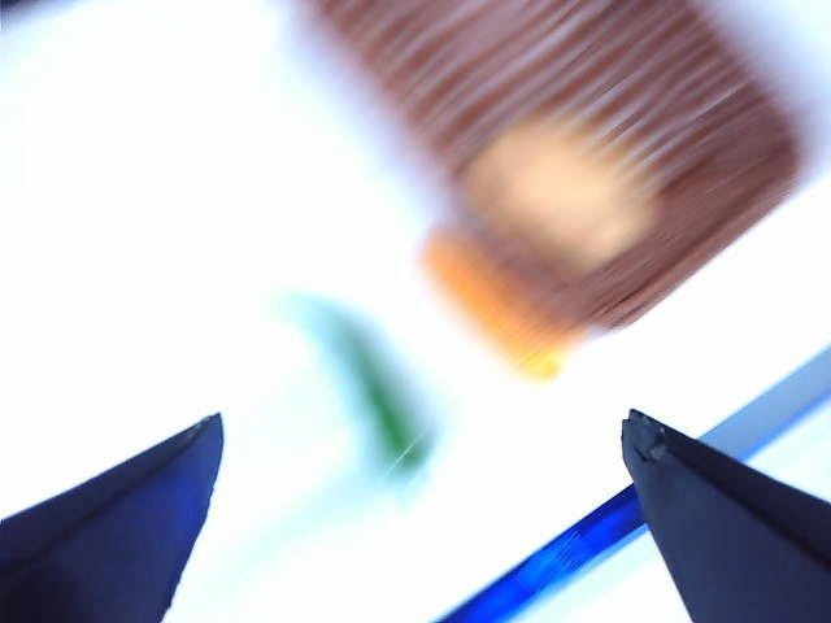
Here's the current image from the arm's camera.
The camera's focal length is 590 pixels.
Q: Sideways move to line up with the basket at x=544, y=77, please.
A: right by 3.2 inches
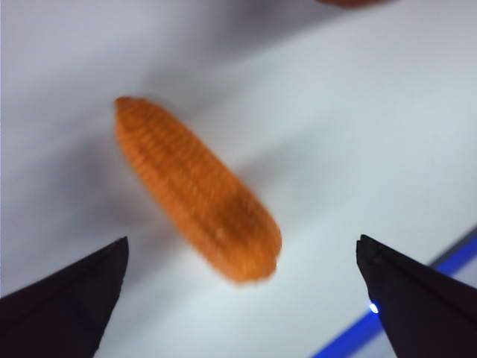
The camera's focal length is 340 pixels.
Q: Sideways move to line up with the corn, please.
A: left by 1.0 inches
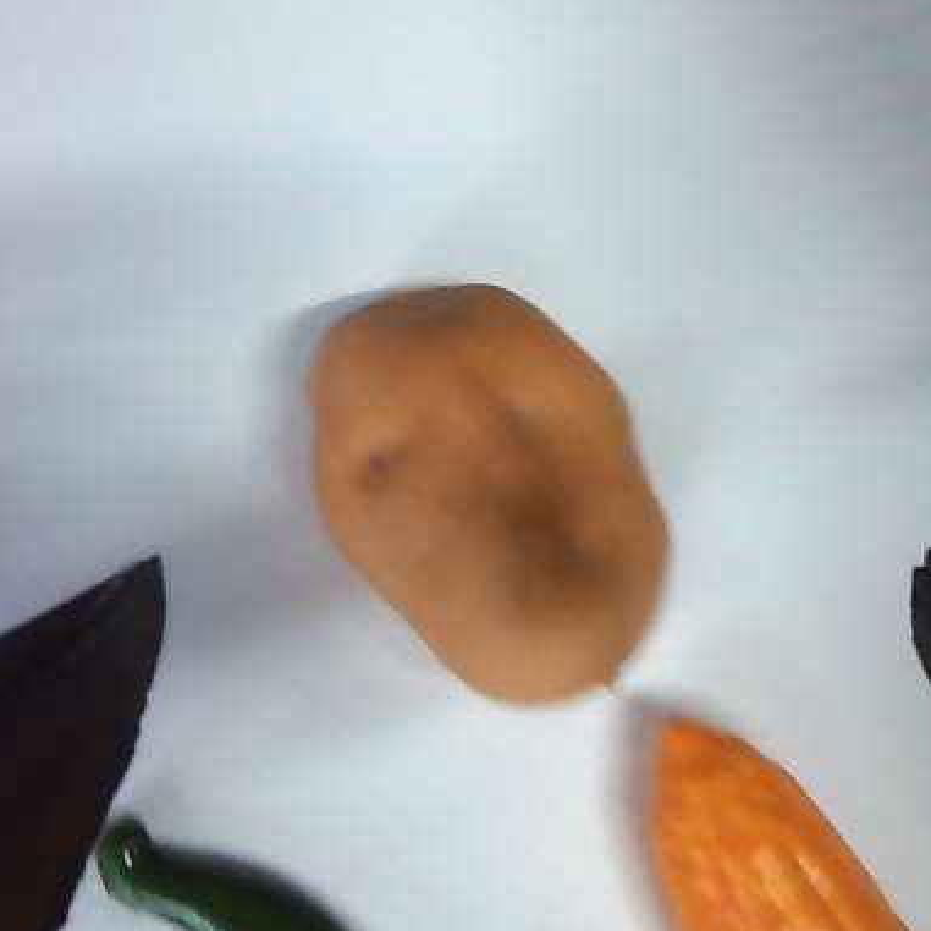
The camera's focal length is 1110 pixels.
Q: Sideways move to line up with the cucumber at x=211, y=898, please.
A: left by 2.7 inches
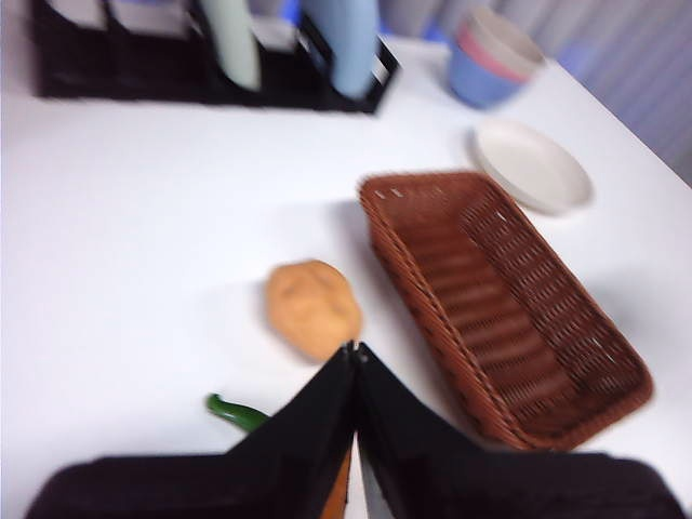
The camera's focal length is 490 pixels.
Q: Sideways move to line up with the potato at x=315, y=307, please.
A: left by 1.1 inches
